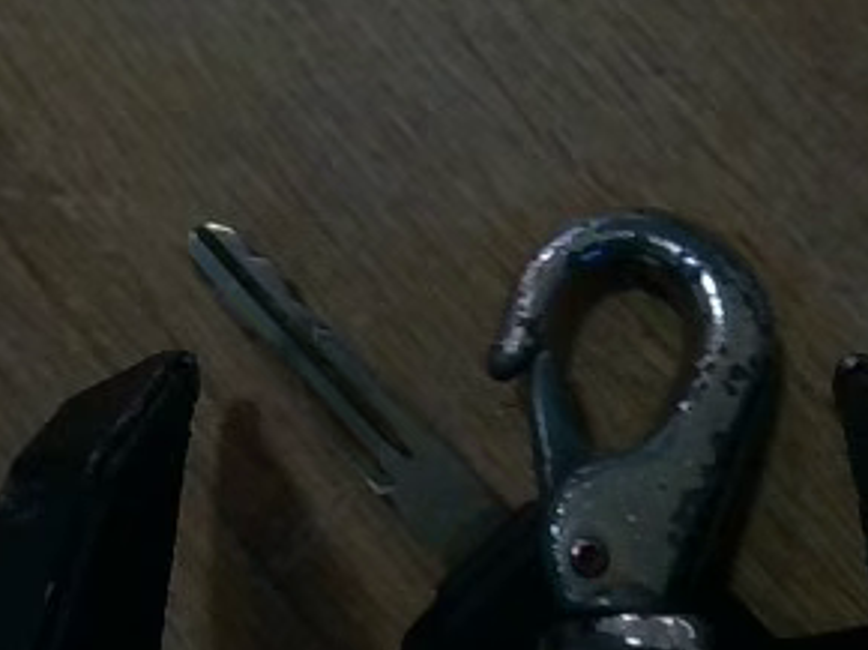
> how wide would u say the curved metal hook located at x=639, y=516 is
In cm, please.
Approximately 2.7 cm
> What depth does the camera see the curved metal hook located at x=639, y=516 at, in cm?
Approximately 11.3 cm
